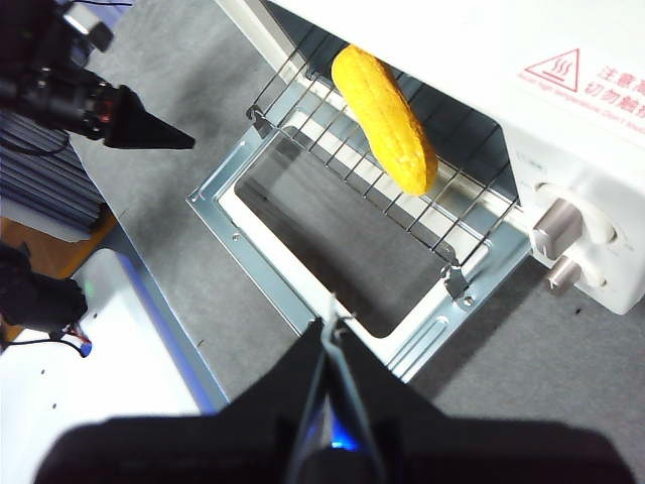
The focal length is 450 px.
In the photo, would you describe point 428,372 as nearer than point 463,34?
No

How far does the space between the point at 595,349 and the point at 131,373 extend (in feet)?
1.386

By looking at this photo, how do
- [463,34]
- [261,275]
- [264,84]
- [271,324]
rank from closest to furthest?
[463,34], [261,275], [271,324], [264,84]

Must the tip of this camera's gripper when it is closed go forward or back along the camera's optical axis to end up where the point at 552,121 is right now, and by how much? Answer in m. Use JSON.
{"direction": "forward", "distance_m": 0.026}

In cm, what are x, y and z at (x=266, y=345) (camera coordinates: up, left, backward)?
(-9.6, 5.9, -41.6)

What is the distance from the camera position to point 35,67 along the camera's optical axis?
360mm

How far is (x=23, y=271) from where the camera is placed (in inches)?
18.58

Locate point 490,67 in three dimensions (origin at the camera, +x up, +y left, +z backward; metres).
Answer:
(0.067, -0.062, -0.177)

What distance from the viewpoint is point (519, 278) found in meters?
0.342

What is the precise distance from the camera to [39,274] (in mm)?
505

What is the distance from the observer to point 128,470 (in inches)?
2.06

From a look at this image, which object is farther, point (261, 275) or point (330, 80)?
point (330, 80)

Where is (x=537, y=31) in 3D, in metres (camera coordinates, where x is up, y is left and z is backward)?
(0.079, -0.078, -0.173)

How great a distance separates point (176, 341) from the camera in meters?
0.476

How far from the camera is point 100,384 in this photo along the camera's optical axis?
484mm

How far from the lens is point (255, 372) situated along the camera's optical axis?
0.412 m

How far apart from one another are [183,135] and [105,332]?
0.236 metres

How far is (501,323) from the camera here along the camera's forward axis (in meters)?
0.337

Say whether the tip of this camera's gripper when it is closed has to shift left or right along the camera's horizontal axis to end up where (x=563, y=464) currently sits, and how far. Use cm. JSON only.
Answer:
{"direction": "right", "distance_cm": 2.7}

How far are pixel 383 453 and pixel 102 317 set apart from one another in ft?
1.736

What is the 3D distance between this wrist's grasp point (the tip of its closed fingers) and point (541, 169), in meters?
0.113

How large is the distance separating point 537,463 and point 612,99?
0.469 feet

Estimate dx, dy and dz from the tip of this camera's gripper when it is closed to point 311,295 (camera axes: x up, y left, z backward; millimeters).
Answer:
(-19, 15, -234)

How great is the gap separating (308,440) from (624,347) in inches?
11.37

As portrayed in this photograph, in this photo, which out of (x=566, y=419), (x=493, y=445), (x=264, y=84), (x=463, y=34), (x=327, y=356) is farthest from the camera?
(x=264, y=84)

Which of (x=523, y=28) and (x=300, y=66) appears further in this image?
(x=300, y=66)

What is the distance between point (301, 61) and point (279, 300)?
0.225 m
